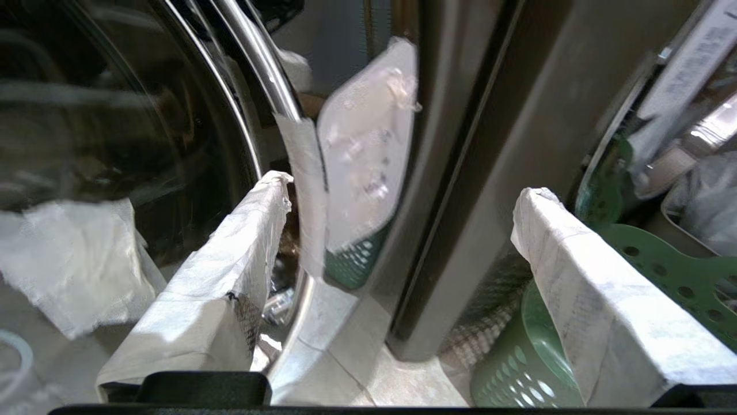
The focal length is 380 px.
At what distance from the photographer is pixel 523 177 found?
0.321m

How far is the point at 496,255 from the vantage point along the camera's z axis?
424mm

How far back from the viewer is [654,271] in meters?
0.504

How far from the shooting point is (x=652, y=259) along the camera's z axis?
1.649ft

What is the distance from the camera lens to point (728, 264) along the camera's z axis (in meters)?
0.449

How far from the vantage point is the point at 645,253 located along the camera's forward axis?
0.508 meters
